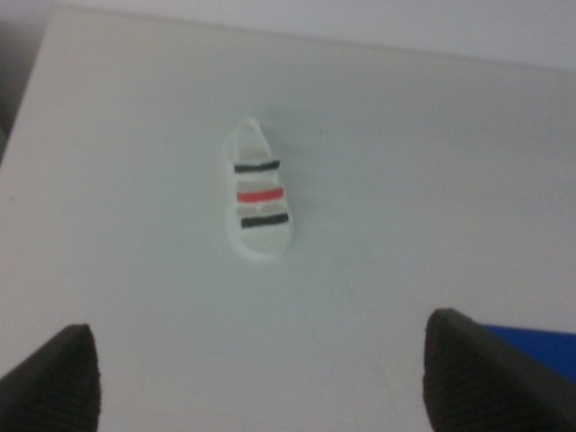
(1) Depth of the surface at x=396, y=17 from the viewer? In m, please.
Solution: From where the picture was taken, the surface at x=396, y=17 is about 0.58 m away.
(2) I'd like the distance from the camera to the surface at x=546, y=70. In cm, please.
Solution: The camera is separated from the surface at x=546, y=70 by 65 cm.
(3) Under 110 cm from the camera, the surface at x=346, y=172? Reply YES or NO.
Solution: YES
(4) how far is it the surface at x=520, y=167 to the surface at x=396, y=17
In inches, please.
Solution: Straight-line distance, the surface at x=520, y=167 to the surface at x=396, y=17: 8 in.
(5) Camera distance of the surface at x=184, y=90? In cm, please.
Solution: From where the picture was taken, the surface at x=184, y=90 is about 56 cm away.
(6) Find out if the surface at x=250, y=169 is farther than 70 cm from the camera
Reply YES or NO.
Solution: NO
